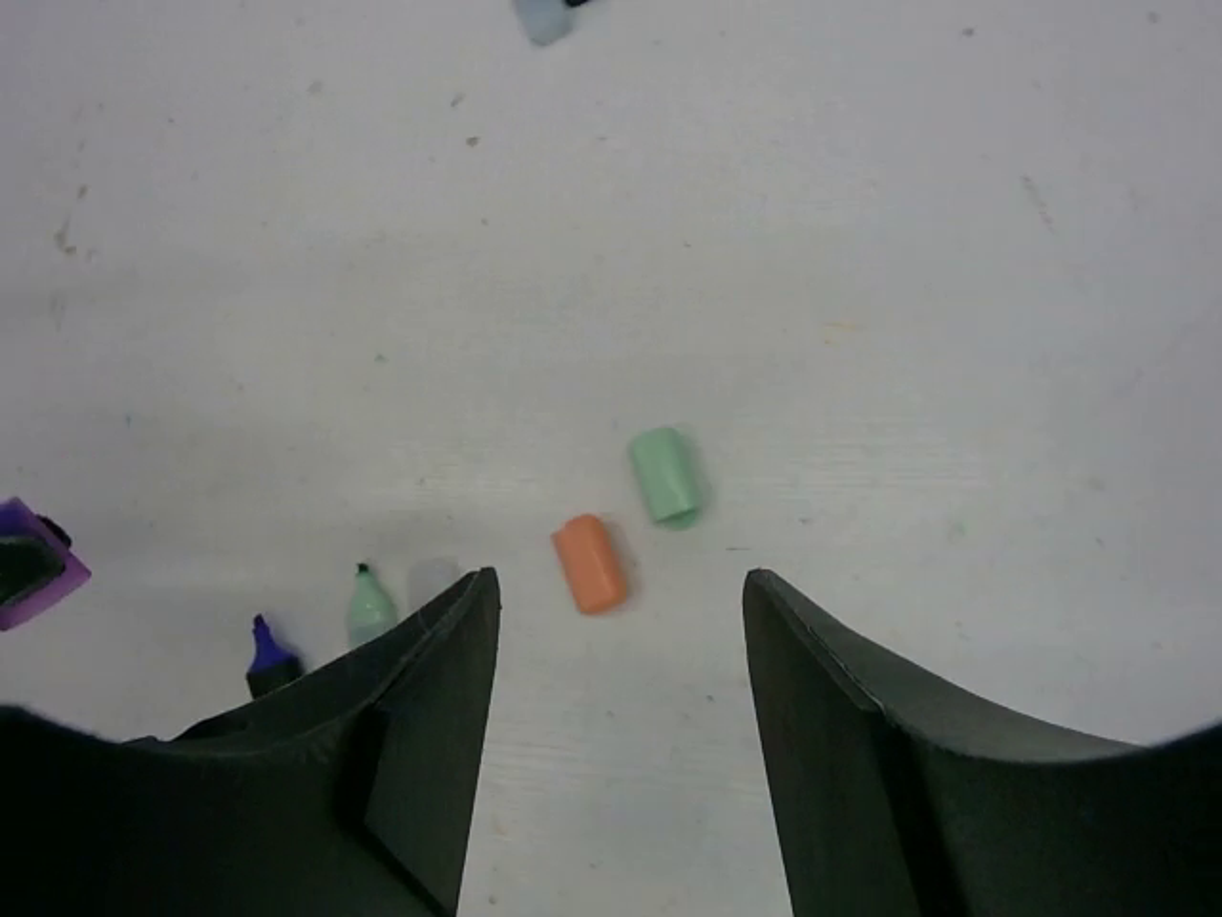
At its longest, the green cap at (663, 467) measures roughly five centimetres.
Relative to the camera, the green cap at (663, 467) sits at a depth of thirty-three centimetres.
